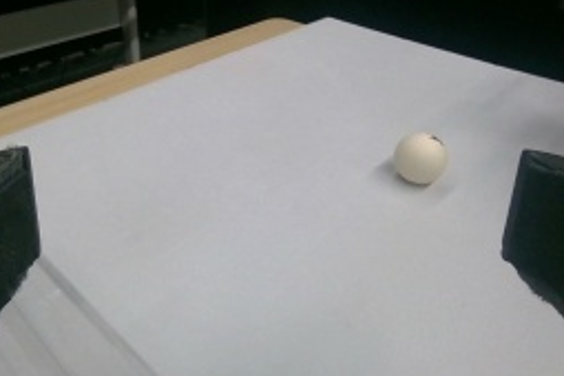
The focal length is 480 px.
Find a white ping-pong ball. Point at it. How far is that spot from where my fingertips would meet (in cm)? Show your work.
Where the fingertips would meet: pixel (268, 164), depth ≈ 11.4 cm
White ping-pong ball: pixel (421, 160), depth ≈ 36.3 cm
Forward = object depth − fingertip depth = 36.3 − 11.4 = 24.9 cm
Right of the fingertips ≈ 13.7 cm
Down from the fingertips ≈ 1.3 cm
Straight-line distance = √(forward² + right² + down²) = √(24.9² + 13.7² + 1.3²) = 28.4 cm
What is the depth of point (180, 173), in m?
0.40
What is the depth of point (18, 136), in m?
0.44
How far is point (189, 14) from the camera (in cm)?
257.1
